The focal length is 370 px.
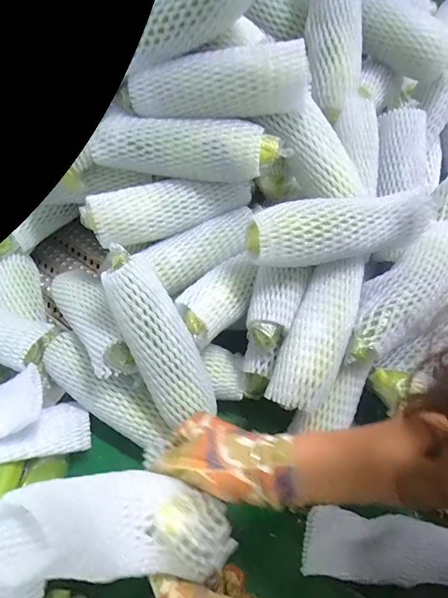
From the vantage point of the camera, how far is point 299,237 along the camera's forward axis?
1.264ft

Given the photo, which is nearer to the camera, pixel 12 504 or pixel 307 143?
pixel 12 504

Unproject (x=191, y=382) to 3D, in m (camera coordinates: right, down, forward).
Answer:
(-0.036, 0.093, 0.404)

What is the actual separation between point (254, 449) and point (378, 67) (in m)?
0.53

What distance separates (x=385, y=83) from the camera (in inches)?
20.02

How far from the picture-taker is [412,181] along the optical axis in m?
0.48

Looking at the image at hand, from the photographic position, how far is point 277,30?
0.50 metres

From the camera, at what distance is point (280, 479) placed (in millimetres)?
280

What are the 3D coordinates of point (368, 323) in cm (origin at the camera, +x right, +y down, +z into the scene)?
(16.6, 2.8, 42.1)

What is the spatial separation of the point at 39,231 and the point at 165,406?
0.34 metres

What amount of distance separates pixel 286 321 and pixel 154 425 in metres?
0.20

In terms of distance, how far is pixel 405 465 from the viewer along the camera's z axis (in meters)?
0.27

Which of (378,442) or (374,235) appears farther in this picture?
(374,235)

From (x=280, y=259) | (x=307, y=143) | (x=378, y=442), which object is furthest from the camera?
(x=307, y=143)

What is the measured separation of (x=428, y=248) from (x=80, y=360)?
459 millimetres

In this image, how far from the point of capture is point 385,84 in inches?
20.03

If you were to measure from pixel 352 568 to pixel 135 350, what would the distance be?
344 mm

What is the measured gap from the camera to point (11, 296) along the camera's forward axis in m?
0.51

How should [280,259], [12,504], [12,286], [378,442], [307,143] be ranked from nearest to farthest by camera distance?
[12,504] → [378,442] → [280,259] → [307,143] → [12,286]

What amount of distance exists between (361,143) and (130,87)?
0.30m

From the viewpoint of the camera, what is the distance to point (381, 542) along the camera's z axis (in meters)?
0.41

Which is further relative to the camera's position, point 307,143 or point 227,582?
point 307,143

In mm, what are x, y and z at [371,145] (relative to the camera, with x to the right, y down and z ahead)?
(196, -204, 484)
